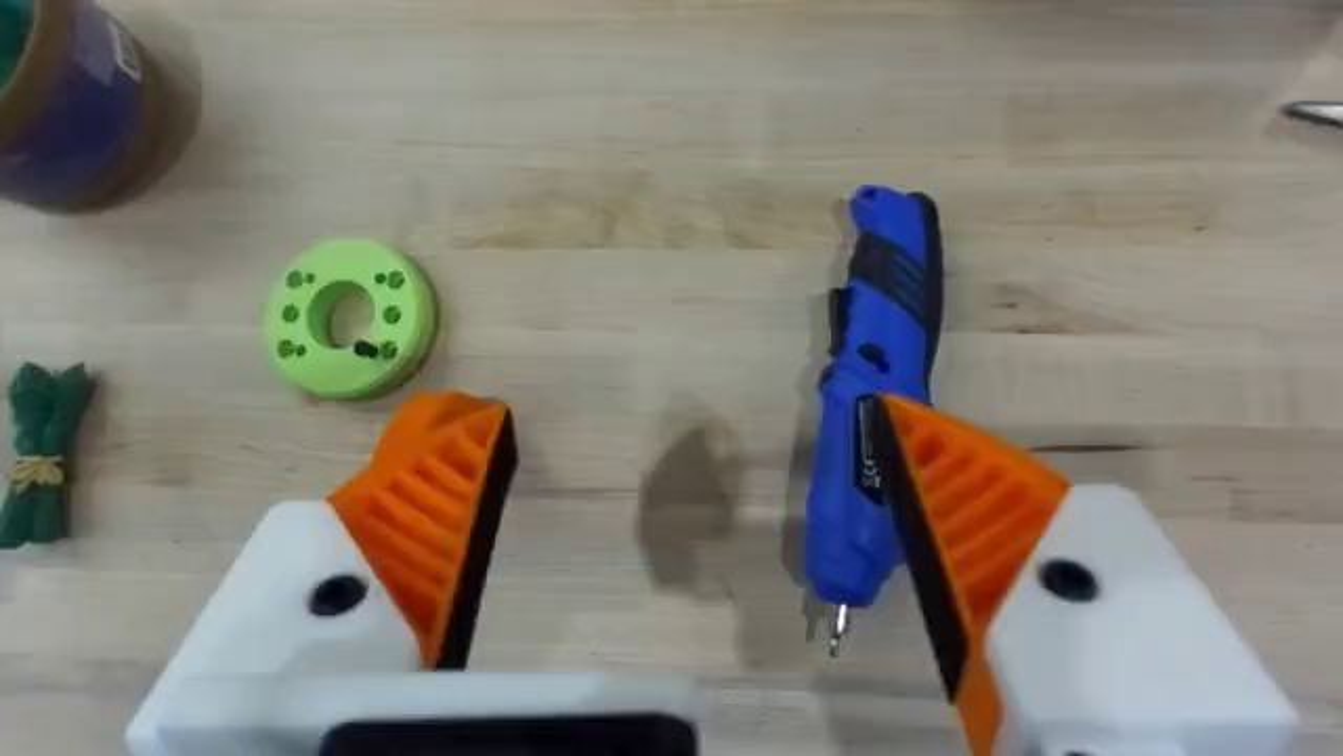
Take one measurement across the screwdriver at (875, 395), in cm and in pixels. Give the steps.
Physical span ≈ 21.7 cm
Opposite edges: (848, 628), (899, 192)
Span in pixels = √((899 - 848)² + (628 - 192)²) = 439 px
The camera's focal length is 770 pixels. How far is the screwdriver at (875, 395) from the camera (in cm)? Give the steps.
Depth = focal length · physical span / span in pixels = 770 · 21.7 / 439 = 38.1 cm
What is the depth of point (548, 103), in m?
0.441
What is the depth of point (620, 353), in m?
0.413
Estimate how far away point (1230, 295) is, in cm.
39.0
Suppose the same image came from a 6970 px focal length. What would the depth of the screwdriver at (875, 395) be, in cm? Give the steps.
Depth = focal length · physical span / span in pixels = 6970 · 21.7 / 439 = 344.5 cm
